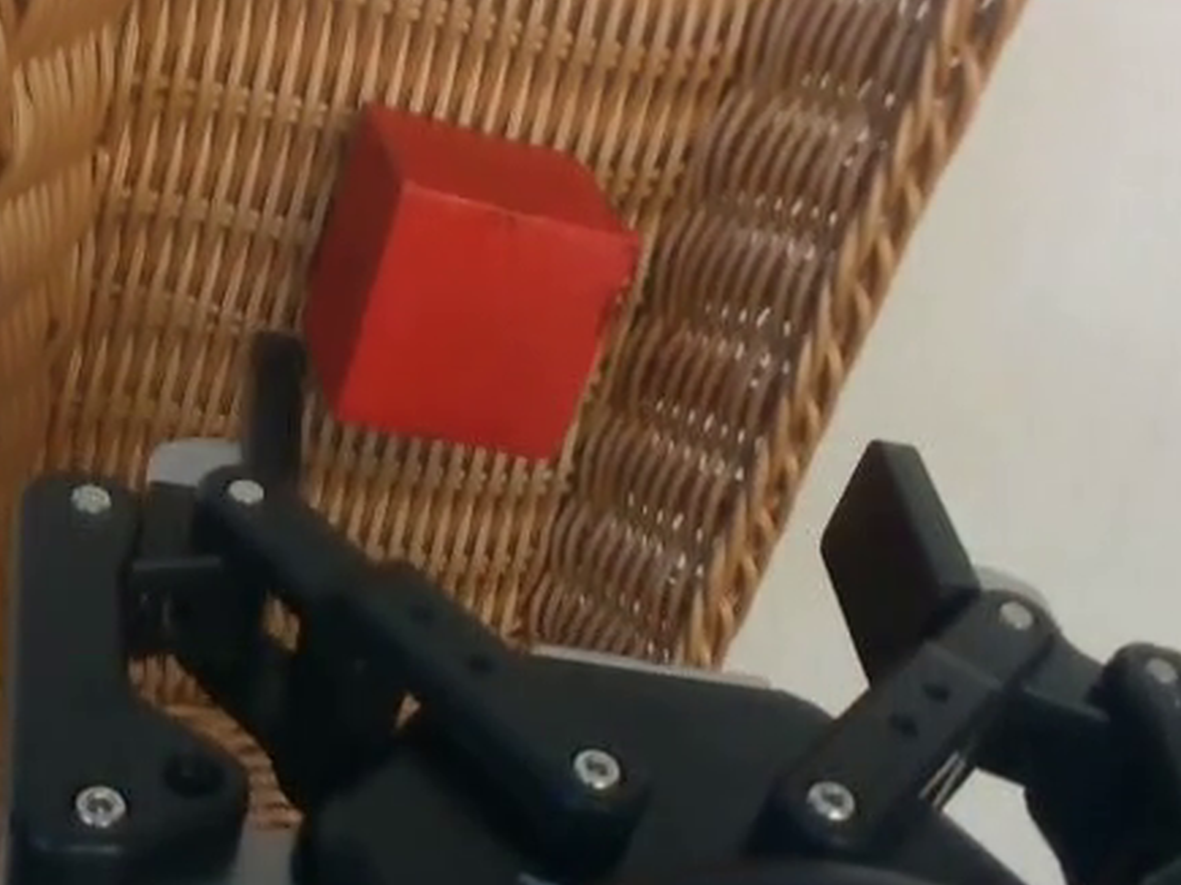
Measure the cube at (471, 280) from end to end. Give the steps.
True span: about 6.3 cm
Edges: (429, 437), (508, 143)
Span in the image = sqrt((508 - 429)^2 + (437 - 143)^2) = 304 px
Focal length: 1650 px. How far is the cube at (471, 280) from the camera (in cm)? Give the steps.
Distance from the camera = focal length * true span / span in the image = 1650 * 6.3 / 304 = 34.2 cm
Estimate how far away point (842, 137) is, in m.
0.329
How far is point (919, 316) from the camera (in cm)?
40.7
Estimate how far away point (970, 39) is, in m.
0.308
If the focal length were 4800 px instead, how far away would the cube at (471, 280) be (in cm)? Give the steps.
Distance from the camera = focal length * true span / span in the image = 4800 * 6.3 / 304 = 99.5 cm
